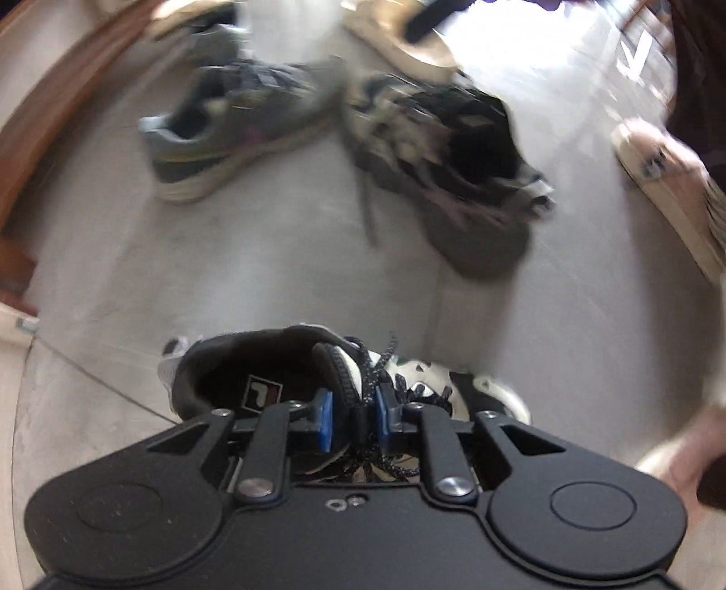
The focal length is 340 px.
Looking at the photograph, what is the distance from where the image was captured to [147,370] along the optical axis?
0.235 metres

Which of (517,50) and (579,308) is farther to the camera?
(517,50)

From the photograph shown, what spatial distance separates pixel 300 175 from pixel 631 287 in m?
0.361

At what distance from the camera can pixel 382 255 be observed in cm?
26.7

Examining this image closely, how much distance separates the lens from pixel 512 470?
6.1 cm

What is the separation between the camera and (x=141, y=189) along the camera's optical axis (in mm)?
285

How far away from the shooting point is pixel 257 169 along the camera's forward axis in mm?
291

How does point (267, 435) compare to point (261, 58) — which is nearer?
point (267, 435)

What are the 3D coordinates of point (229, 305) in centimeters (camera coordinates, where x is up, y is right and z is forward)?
(0.0, -10.5, 25.3)

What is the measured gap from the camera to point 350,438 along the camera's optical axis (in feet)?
0.408

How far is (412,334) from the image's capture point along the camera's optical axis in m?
0.250

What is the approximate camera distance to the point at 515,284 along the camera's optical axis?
0.269 meters

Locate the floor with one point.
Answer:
(227, 272)

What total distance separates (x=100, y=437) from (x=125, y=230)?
201mm

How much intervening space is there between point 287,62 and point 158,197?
0.243 m

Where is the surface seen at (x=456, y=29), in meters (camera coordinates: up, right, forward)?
(0.440, 0.150, 0.386)

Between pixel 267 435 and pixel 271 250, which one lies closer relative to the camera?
pixel 267 435

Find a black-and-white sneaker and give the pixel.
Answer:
(318, 376)

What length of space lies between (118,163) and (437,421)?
1.401 feet
